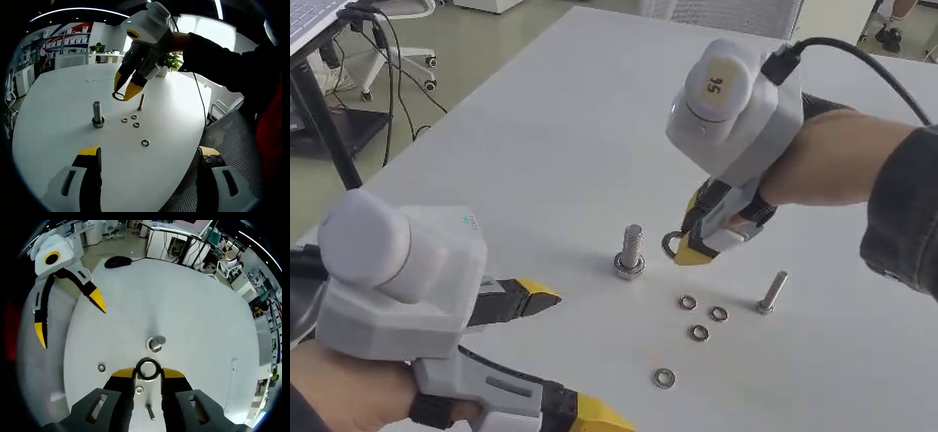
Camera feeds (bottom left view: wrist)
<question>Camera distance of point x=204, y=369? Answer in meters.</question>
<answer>It's roughly 0.208 m from the lens.</answer>
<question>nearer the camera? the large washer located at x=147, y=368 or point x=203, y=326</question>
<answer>The large washer located at x=147, y=368 is closer to the camera.</answer>
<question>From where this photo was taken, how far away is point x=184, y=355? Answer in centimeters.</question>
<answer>21.7 cm, roughly.</answer>
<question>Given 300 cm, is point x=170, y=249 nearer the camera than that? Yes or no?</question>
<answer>Yes</answer>
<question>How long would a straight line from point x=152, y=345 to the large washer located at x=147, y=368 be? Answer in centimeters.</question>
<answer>Close to 5.8 cm.</answer>
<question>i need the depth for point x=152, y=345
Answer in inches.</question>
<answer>The camera is 7.5 in from point x=152, y=345.</answer>
